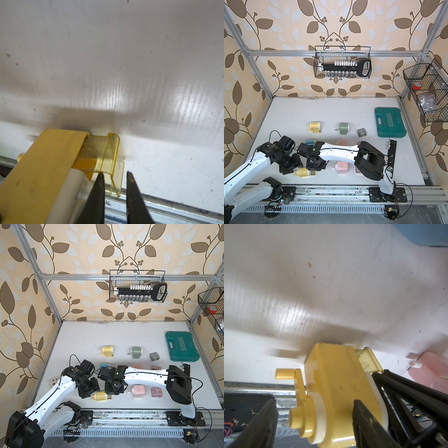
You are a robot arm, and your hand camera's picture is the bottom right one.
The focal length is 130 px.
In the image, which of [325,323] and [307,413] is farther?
[325,323]

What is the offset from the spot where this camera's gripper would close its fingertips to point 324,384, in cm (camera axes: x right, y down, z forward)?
(0.6, -1.2, 1.1)

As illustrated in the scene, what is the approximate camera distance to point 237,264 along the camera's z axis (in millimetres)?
81

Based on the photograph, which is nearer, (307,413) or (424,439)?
(307,413)

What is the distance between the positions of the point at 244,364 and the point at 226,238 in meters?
0.107

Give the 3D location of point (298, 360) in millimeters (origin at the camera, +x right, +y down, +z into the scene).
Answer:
(-47, 28, 151)

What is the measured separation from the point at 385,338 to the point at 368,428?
0.134 m

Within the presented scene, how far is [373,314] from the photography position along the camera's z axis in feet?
0.516

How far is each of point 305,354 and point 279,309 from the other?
61 millimetres

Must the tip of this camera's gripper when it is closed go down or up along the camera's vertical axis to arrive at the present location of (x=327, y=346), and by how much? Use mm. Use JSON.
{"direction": "up", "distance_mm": 40}

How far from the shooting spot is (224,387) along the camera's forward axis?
12.7 cm

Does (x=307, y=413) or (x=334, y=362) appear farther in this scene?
(x=334, y=362)

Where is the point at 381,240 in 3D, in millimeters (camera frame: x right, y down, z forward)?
(37, -77, 116)

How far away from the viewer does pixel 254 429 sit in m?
0.060

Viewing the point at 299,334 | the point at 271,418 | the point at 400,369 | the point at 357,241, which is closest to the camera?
the point at 271,418

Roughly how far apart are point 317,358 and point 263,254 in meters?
0.092

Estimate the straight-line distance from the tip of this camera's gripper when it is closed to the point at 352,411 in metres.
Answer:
0.029

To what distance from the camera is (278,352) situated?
133mm

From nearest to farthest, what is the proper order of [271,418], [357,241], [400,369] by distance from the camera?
1. [271,418]
2. [357,241]
3. [400,369]

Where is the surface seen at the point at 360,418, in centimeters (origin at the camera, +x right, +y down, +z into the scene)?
(1.5, 5.1, 8.6)

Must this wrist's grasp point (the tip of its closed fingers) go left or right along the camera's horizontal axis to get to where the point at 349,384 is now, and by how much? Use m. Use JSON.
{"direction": "right", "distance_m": 0.027}

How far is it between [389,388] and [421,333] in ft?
0.386

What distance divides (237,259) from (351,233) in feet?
0.291

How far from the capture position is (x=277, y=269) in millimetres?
93

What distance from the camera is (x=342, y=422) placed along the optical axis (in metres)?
0.092

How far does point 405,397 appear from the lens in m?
0.134

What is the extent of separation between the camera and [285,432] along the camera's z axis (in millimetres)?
221
